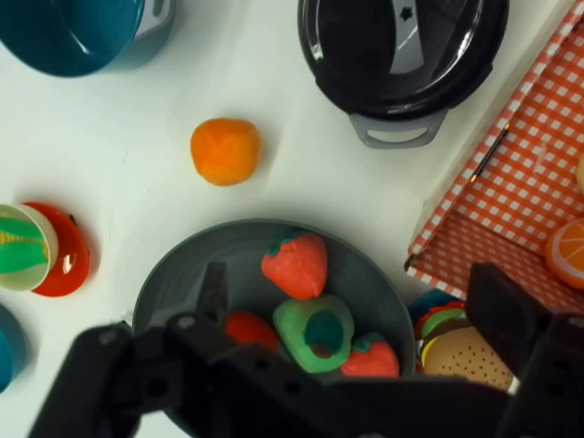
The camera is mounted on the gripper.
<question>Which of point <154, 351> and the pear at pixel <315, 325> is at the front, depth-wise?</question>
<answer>It looks like point <154, 351> is nearer.</answer>
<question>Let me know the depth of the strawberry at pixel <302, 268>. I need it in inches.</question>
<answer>The depth is 13.7 inches.</answer>
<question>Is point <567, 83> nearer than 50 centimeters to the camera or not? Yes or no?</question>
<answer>Yes.</answer>
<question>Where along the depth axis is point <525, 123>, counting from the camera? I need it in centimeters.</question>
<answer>I'd estimate 34.6 centimeters.</answer>
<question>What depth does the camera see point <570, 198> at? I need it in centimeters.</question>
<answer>That's 35.8 centimeters.</answer>
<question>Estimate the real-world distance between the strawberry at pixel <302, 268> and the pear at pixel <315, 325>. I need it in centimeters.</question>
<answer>Estimated: 4.4 centimeters.</answer>
